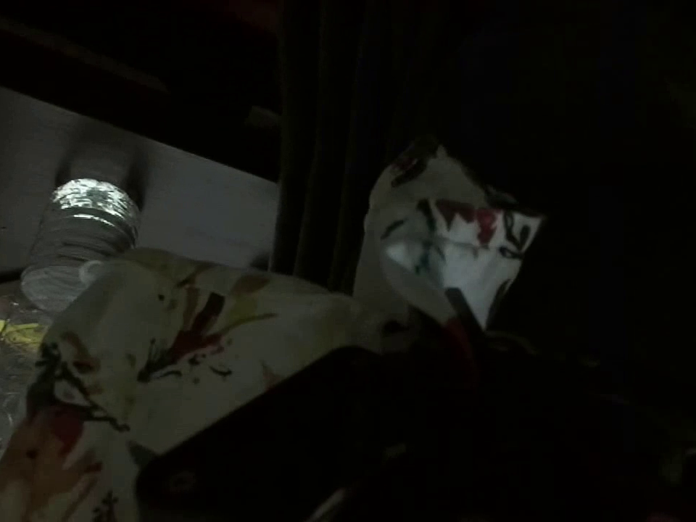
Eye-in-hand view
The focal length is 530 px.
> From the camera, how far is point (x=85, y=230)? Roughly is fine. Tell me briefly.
Approximately 34 cm.
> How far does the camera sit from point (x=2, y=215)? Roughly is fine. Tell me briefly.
About 39 cm from the camera.
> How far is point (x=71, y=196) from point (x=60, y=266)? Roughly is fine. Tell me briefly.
Best guess: 6 cm.
